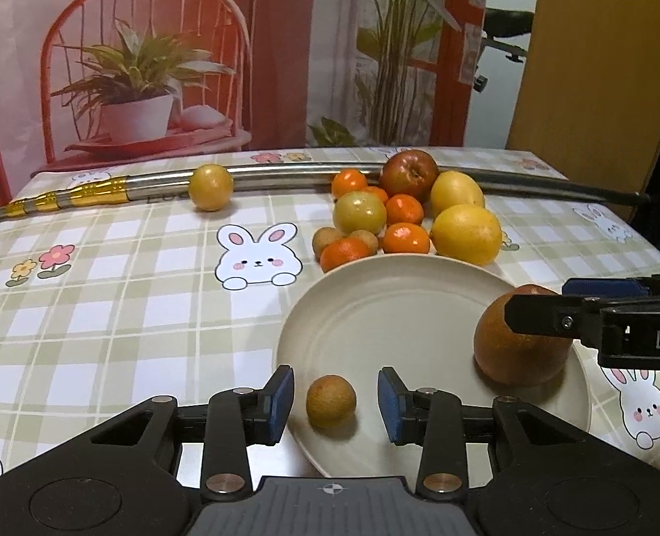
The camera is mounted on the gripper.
(1) What depth would a depth sensor at the camera report for pixel (460, 219)?
[1] 0.20 m
[2] 0.29 m
[3] 0.14 m
Solution: [2]
(2) Now find how far pixel (585, 169) is from pixel (100, 300).
[1] 0.79 m
[2] 1.54 m
Solution: [1]
(3) Depth ordering question: pixel (585, 169) in front of pixel (100, 300) relative to the camera?
[1] No
[2] Yes
Solution: [1]
(4) Any idea how far pixel (371, 38) is from pixel (235, 215)?
[1] 0.52 m
[2] 1.39 m
[3] 2.27 m
[4] 0.85 m
Solution: [1]
(5) Tell me: pixel (415, 28) or pixel (104, 322), which is nearer the camera?
[1] pixel (104, 322)
[2] pixel (415, 28)
Solution: [1]
(6) Order pixel (371, 38) and pixel (235, 215) by distance to the camera: which is closest?
[1] pixel (235, 215)
[2] pixel (371, 38)
Solution: [1]
(7) How far off is pixel (460, 219) from pixel (415, 28)?
[1] 0.91 m
[2] 0.57 m
[3] 1.44 m
Solution: [2]
